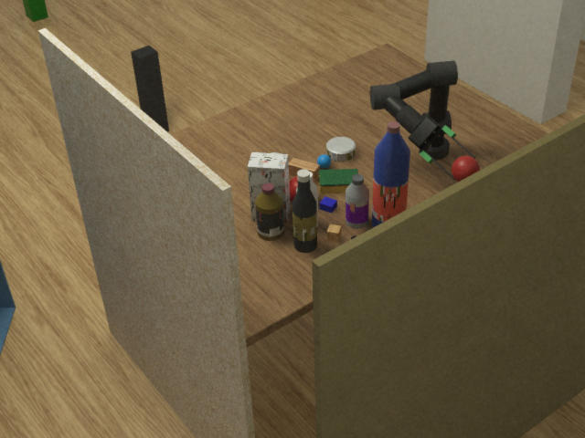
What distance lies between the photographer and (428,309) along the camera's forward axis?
6.135 ft

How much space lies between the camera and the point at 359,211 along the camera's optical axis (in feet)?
7.441

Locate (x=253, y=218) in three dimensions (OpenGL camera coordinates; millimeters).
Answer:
(-103, 1, -2337)

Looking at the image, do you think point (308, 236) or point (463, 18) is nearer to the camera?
point (308, 236)

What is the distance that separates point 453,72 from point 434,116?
0.488ft

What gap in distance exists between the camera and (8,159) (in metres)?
3.756

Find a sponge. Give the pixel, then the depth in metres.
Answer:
(335, 180), 2.415 metres

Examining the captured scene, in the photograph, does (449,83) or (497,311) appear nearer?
(497,311)

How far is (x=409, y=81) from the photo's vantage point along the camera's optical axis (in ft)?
7.711

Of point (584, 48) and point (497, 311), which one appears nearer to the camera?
point (497, 311)

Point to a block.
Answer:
(303, 164)

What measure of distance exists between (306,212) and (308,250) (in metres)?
0.126

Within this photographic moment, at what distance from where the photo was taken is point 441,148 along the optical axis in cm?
251.1

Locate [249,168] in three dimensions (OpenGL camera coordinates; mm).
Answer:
(-107, 128, -2230)

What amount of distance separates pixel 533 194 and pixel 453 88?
99.0 cm

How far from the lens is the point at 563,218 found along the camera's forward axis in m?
2.040

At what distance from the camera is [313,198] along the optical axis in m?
2.161

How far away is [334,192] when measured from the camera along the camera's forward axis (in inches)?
95.21

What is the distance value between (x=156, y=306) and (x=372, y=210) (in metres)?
0.640
